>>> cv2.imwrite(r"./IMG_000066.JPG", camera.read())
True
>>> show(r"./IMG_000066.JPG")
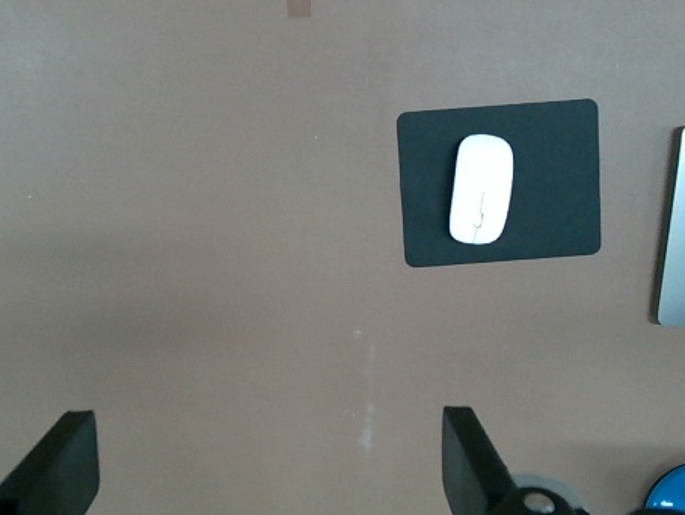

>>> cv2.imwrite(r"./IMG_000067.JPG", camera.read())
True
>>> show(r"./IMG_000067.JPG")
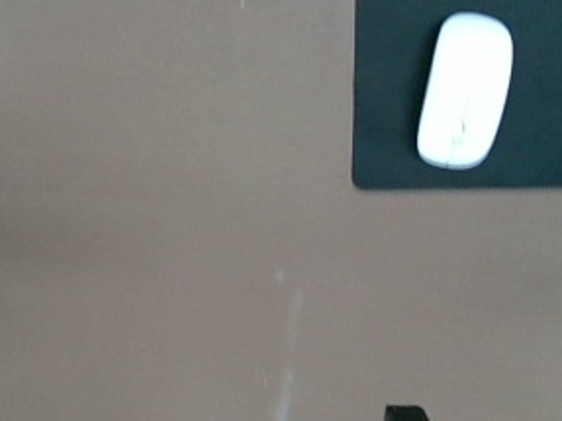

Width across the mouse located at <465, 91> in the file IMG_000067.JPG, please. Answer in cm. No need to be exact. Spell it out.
six centimetres
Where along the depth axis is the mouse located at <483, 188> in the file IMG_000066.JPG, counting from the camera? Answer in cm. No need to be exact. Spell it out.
fifty-nine centimetres
